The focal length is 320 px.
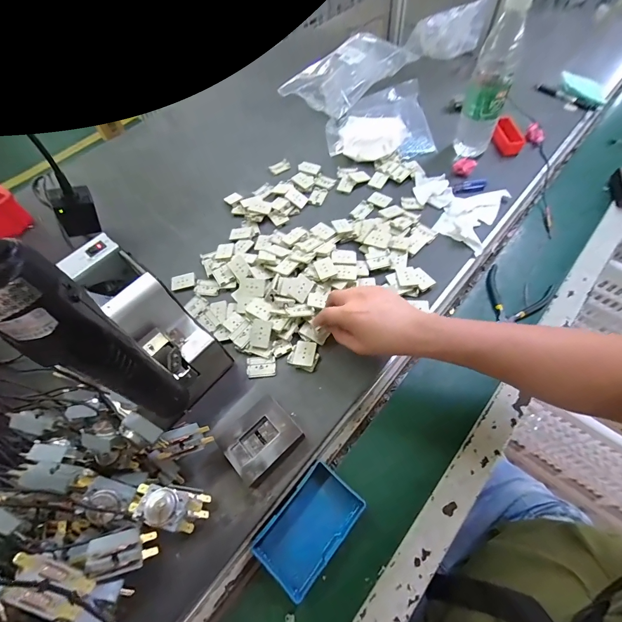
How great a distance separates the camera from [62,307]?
166 mm

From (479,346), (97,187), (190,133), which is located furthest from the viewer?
(190,133)

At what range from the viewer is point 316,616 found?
1.075 feet

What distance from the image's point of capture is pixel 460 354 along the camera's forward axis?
342mm

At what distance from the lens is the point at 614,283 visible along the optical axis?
0.67 metres

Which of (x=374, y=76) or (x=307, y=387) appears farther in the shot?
(x=374, y=76)

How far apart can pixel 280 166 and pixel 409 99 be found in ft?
1.02

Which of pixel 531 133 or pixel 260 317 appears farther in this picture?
pixel 531 133

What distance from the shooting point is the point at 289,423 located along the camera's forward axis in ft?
1.21

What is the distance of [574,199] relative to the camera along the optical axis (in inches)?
21.88

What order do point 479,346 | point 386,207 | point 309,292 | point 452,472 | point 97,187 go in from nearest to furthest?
point 479,346 → point 452,472 → point 309,292 → point 386,207 → point 97,187

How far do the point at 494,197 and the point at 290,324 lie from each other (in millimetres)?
396

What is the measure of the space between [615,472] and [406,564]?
500 millimetres

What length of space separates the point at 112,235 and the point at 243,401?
0.39 meters

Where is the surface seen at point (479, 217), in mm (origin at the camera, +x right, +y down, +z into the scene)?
(274, -152, 521)

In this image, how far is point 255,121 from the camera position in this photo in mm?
740

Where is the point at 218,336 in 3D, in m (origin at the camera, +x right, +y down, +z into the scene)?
(-0.131, 0.036, 0.455)

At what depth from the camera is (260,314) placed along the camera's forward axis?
1.478 feet

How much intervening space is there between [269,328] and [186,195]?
0.35 meters

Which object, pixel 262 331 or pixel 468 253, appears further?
pixel 468 253

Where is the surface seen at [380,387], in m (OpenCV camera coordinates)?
(0.095, 0.105, 0.439)

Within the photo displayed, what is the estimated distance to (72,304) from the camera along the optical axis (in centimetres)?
17.2

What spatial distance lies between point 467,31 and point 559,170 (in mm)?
408
